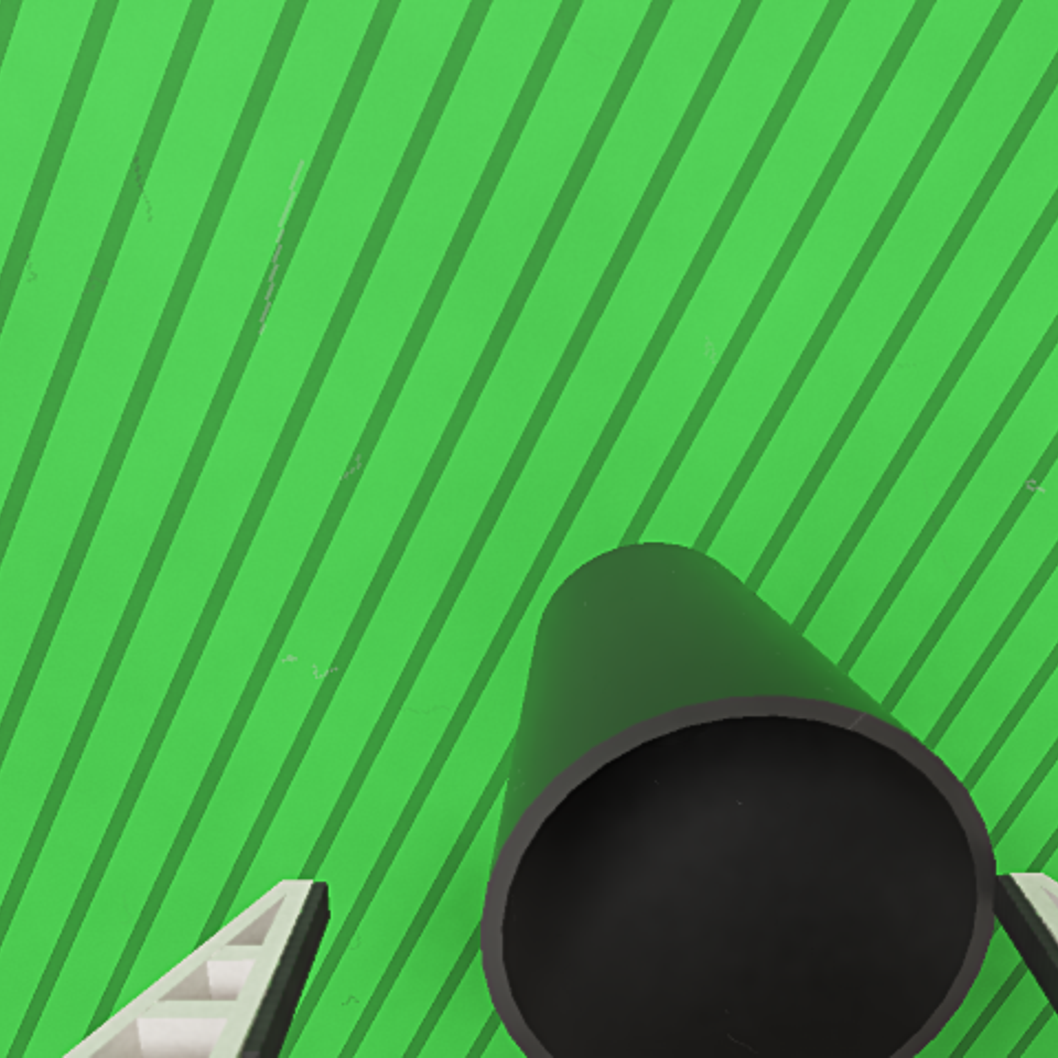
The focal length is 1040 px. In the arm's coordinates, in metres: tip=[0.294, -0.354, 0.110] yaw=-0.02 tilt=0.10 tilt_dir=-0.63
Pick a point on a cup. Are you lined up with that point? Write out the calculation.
Cup: pixel (721, 838)
Spot straight below the gripper: (600, 640)
Gap right in the image ≈ 0.022 m
Gap up in the image ≈ -0.029 m
Image right, in the arm's axes = (cos(yaw), sin(yaw)) = (cos(-0.02), sin(-0.02)) = (1.000, -0.020)
Image up, in the arm's axes = (-sin(yaw), cos(yaw)) = (0.020, 1.000)
Move = gap right · image right + gap up · image up = 0.022 · (1.000, -0.020) + (-0.029) · (0.020, 1.000) = (0.021, -0.029) m
Goal = tip + move = (0.294, -0.354) + (0.021, -0.029) = (0.315, -0.383) m
Distance to move = √(0.021² + (-0.029)²) = 0.036 m
Lined up (within 0.02 m)? 0.036 ≥ 0.02, so no
